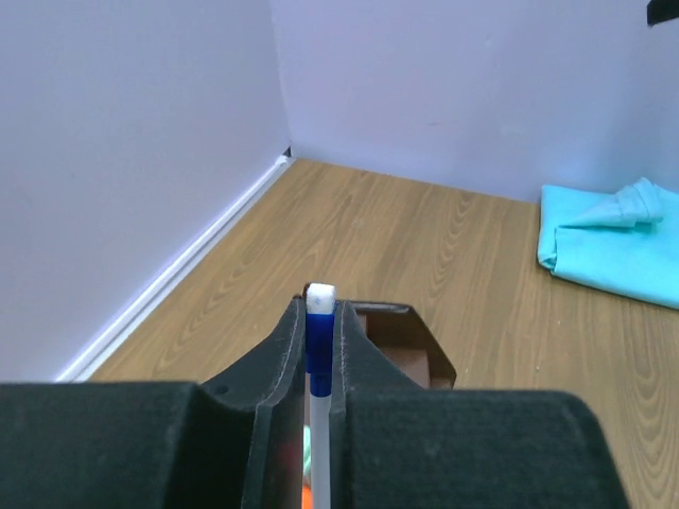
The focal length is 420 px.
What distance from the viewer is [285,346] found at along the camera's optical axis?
10.0 centimetres

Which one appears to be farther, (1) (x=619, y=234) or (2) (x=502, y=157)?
(2) (x=502, y=157)

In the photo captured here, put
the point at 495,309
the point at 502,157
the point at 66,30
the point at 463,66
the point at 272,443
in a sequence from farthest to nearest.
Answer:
the point at 502,157
the point at 463,66
the point at 495,309
the point at 66,30
the point at 272,443

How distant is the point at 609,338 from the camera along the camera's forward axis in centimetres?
42.6

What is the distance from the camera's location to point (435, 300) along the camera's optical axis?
475mm

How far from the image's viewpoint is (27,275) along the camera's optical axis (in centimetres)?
38.0

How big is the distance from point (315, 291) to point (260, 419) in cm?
9.2

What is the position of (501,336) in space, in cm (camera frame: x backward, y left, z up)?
(-43.6, -16.7, -8.1)

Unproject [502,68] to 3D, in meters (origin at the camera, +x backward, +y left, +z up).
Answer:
(-0.548, -0.213, 0.255)

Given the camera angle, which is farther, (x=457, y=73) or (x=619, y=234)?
(x=457, y=73)

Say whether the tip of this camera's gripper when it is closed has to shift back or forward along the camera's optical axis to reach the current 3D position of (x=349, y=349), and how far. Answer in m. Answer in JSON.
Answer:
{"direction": "back", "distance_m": 0.051}

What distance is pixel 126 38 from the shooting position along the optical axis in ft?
1.363

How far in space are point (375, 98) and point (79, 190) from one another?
1.418 feet

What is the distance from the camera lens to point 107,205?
1.447ft

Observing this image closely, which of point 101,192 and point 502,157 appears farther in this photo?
point 502,157

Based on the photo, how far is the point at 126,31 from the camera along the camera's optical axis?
1.356 ft

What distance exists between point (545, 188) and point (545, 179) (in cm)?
3.5

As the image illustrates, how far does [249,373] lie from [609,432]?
0.394 meters

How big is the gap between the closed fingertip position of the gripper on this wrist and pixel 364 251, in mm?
395

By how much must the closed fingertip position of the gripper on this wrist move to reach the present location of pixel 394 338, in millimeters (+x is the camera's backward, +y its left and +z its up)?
(-173, -46, -42)

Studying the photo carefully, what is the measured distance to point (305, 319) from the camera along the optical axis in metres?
0.122

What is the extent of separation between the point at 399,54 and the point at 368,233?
261 millimetres

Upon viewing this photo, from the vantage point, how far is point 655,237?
0.493m

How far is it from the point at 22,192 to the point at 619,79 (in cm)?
65.5

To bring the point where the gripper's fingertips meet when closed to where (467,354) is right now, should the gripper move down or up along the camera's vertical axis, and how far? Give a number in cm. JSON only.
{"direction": "down", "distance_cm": 7.8}

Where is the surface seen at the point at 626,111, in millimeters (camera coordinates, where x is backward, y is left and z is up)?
(-521, -360, 188)

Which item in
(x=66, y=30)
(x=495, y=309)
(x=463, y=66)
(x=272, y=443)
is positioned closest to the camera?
(x=272, y=443)
